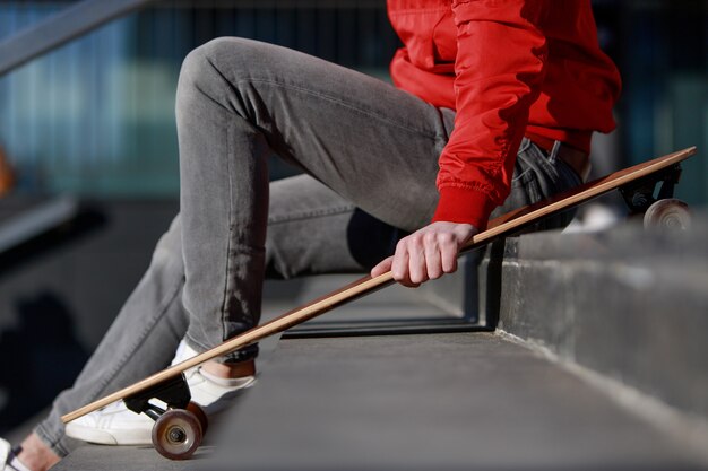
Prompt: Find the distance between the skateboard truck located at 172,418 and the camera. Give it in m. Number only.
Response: 2.18

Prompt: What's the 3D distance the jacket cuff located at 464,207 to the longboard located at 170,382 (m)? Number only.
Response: 0.51

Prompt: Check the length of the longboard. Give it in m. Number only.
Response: 0.97

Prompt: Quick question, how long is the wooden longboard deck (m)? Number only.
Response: 0.95

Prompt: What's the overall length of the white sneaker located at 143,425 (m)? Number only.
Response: 0.29

